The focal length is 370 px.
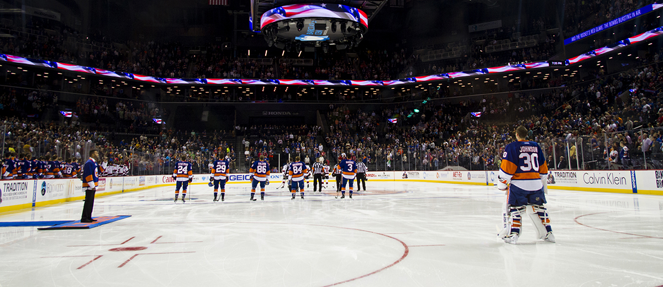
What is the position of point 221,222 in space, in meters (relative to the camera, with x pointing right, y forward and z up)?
(-2.19, 7.45, -1.58)

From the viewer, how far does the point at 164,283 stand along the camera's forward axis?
334cm

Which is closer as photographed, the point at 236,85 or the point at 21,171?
the point at 21,171

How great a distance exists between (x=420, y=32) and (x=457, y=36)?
164 inches

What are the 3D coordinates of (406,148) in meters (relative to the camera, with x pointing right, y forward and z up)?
(5.47, 27.39, -0.38)

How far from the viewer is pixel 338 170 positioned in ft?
53.3

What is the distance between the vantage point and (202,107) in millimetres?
38469

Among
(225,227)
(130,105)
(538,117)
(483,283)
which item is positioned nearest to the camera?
(483,283)

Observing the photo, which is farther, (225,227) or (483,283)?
(225,227)

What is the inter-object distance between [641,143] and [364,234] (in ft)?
41.5

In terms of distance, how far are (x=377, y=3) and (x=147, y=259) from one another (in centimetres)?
1619

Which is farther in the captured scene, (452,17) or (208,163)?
(452,17)

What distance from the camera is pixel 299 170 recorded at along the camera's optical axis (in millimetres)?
13531

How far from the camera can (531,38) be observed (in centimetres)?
3566

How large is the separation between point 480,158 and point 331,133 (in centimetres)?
1589

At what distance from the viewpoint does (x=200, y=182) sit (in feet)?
84.4

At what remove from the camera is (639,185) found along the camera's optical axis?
13312 millimetres

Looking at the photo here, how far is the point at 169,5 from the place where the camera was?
1483 inches

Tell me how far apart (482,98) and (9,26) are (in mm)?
40672

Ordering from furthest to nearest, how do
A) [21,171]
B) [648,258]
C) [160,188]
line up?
[160,188], [21,171], [648,258]

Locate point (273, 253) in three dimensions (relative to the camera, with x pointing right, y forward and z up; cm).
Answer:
(-69, 451, -133)

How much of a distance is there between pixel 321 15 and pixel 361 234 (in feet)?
40.7

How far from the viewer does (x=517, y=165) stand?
4.92 m
